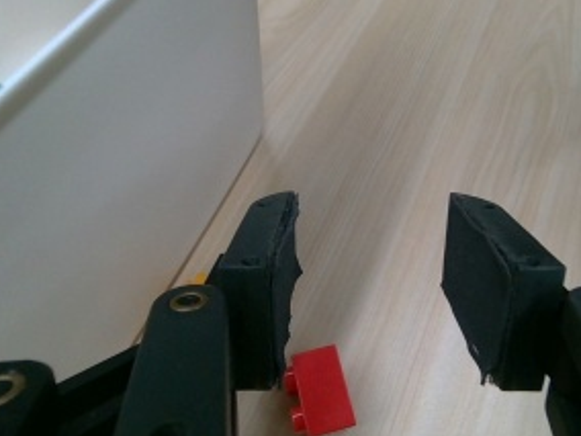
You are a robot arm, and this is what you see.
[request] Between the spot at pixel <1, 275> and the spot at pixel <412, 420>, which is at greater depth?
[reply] the spot at pixel <412, 420>
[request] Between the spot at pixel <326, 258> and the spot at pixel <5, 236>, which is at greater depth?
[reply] the spot at pixel <326, 258>
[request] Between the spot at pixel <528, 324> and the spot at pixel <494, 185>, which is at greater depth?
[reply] the spot at pixel <494, 185>
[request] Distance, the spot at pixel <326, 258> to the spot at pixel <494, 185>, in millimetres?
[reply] 112 mm
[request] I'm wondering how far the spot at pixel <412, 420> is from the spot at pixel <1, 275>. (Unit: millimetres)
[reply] 168 mm
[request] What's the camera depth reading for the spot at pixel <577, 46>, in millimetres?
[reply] 309 mm
